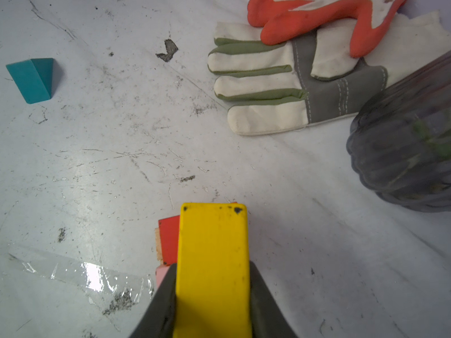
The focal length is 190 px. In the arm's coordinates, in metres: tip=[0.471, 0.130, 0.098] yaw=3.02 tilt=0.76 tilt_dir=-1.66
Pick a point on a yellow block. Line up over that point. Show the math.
Yellow block: at (214, 280)
Where the gripper would land: (207, 271)
Error right in the picture ≈ 0.003 m
Error up in the picture ≈ 0.001 m
Picture right, in the arm's axes = (cos(yaw), sin(yaw)) = (cos(3.02), sin(3.02)) = (-0.993, 0.121)
Picture up, in the arm's axes = (-sin(yaw), cos(yaw)) = (-0.121, -0.993)
Move = error right · picture right + error up · picture up = 0.003 · (-0.993, 0.121) + 0.001 · (-0.121, -0.993) = (-0.003, -0.001) m
New position = tip + move = (0.471, 0.130) + (-0.003, -0.001) = (0.468, 0.129) m
Length of the move = √((-0.003)² + (-0.001)²) = 0.003 m
Lined up already (within 0.02 m)? 0.003 < 0.02, so yes
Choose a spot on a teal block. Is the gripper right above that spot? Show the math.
Teal block: at (31, 72)
Where the gripper would land: (207, 271)
Error right in the picture ≈ -0.199 m
Error up in the picture ≈ 0.177 m
Picture right, in the arm's axes = (cos(yaw), sin(yaw)) = (cos(3.02), sin(3.02)) = (-0.993, 0.121)
Picture up, in the arm's axes = (-sin(yaw), cos(yaw)) = (-0.121, -0.993)
Move = error right · picture right + error up · picture up = -0.199 · (-0.993, 0.121) + 0.177 · (-0.121, -0.993) = (0.176, -0.200) m
New position = tip + move = (0.471, 0.130) + (0.176, -0.200) = (0.647, -0.070) m
Length of the move = √(0.176² + (-0.200)²) = 0.266 m
Lined up (within 0.02 m)? 0.266 ≥ 0.02, so no
